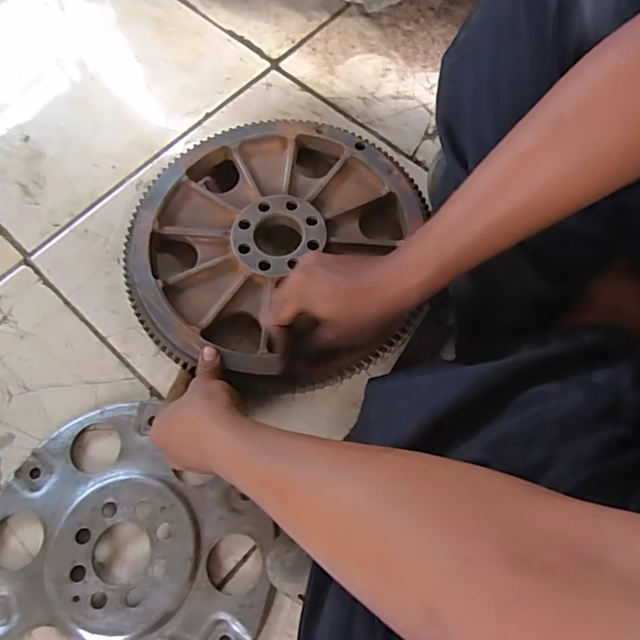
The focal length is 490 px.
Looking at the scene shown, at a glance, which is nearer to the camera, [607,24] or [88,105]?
[607,24]

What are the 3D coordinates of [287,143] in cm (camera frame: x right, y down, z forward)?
(-3.7, -20.3, 56.0)

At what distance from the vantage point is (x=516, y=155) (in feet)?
1.086

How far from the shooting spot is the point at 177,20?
0.692m

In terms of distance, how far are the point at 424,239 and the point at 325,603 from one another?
0.252m

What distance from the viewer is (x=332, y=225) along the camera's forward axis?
0.524 metres

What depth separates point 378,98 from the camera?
25.54 inches

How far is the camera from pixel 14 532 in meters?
0.436

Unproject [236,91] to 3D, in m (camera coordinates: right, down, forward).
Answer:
(-0.111, -0.305, 0.650)

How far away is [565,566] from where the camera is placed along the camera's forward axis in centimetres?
17.3

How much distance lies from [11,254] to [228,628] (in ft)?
1.492

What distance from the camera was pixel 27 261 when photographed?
0.551 metres

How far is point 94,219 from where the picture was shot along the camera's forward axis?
0.571m

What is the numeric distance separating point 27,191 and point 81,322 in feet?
0.646

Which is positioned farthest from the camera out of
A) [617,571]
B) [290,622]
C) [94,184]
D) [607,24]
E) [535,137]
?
[94,184]

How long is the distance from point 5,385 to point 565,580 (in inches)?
20.39

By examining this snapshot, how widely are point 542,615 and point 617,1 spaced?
403mm

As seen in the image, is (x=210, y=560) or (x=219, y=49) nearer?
(x=210, y=560)

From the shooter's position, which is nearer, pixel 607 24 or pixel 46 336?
pixel 607 24

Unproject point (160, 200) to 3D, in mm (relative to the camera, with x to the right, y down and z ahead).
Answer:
(-172, -128, 524)

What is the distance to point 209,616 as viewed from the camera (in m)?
0.409

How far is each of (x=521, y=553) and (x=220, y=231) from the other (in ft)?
1.395

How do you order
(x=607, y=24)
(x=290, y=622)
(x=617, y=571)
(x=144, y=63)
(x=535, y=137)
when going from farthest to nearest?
1. (x=144, y=63)
2. (x=290, y=622)
3. (x=607, y=24)
4. (x=535, y=137)
5. (x=617, y=571)
